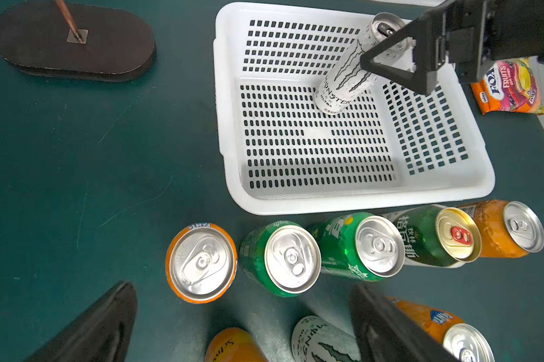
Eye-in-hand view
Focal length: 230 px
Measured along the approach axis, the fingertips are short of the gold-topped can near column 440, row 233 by 4.9 inches.
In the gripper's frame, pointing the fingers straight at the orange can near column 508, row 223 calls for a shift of 11.9 inches right and 3.3 inches down.
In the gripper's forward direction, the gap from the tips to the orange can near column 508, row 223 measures 5.6 inches.
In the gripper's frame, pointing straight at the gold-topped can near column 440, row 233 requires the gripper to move down.
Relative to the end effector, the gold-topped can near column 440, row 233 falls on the right.
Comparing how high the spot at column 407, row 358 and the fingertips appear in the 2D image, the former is lower.
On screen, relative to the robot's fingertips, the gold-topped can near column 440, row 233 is higher.
